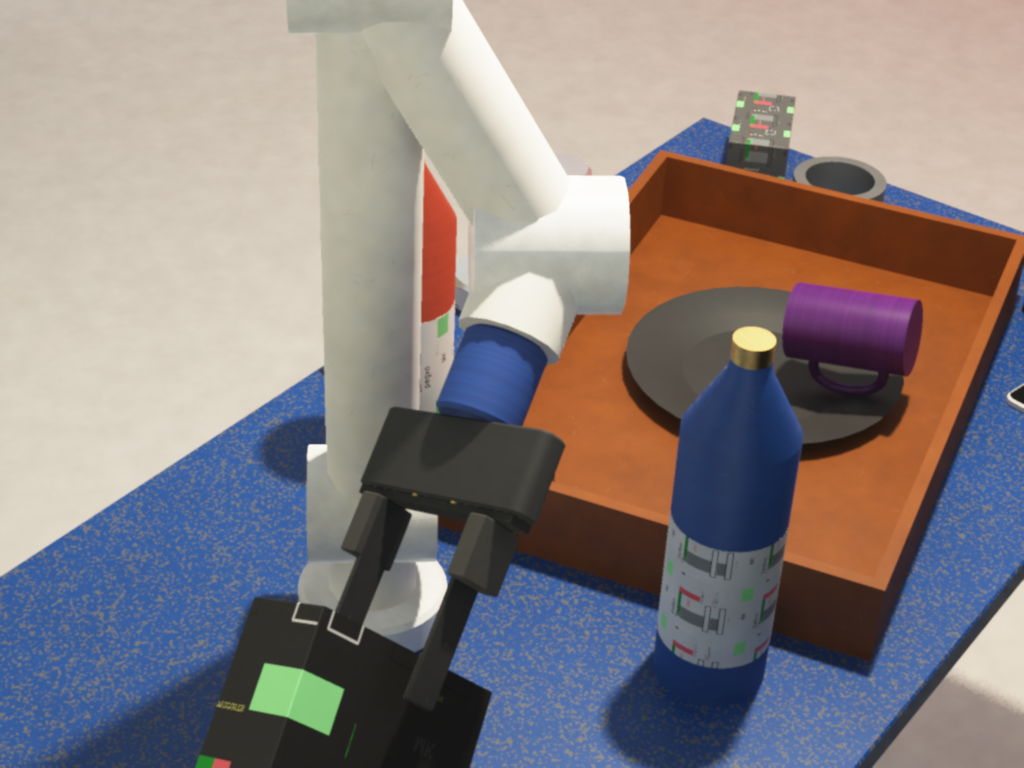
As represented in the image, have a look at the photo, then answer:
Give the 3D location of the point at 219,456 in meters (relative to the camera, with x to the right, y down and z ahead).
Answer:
(-0.262, 0.065, 1.657)

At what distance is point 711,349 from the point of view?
1.82m

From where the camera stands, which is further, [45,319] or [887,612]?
[45,319]

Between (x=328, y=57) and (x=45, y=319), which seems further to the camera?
(x=45, y=319)

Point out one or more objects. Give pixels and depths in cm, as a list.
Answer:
- box (761, 133): 205.3 cm
- mug (852, 333): 168.4 cm

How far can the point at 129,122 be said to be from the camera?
154.34 inches

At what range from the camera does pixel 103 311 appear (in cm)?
332.6

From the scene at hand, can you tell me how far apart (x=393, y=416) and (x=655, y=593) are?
1.337ft

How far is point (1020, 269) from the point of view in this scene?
1878 millimetres

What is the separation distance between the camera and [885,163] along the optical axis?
3909 mm

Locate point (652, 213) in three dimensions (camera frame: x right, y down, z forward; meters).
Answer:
(0.152, -0.184, 2.002)

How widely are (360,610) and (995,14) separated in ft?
12.41

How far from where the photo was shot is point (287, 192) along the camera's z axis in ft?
12.15

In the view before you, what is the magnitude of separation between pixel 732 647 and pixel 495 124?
47.3cm

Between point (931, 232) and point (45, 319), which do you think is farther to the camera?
point (45, 319)

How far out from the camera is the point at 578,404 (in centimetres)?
173.9

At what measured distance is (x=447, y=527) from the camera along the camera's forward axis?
5.205ft

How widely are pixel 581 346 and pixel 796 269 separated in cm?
28.1
